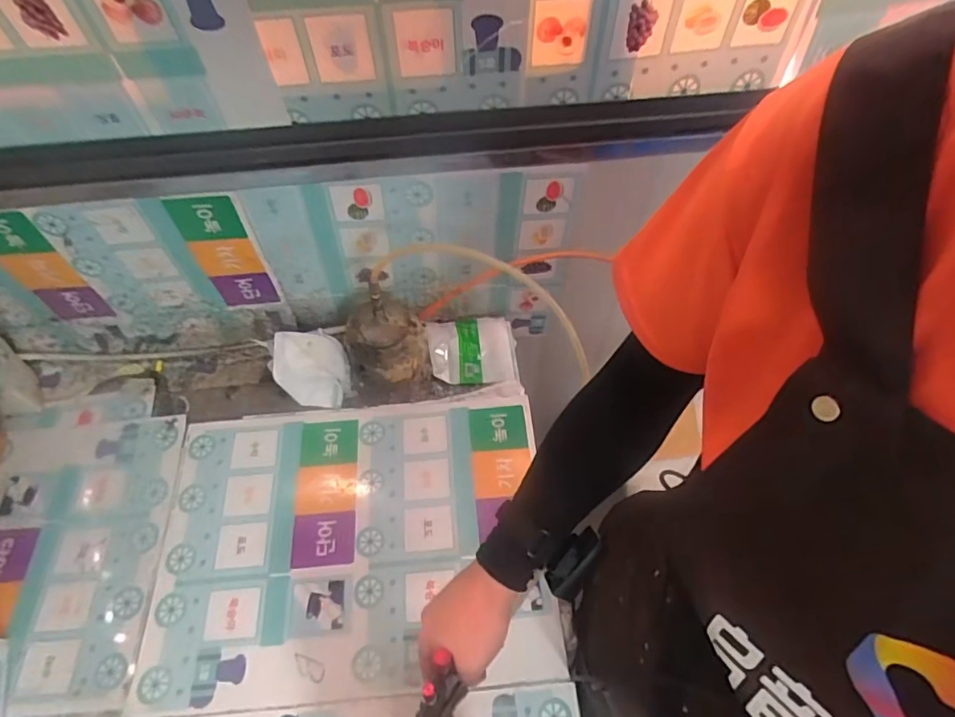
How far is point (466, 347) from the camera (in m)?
0.892
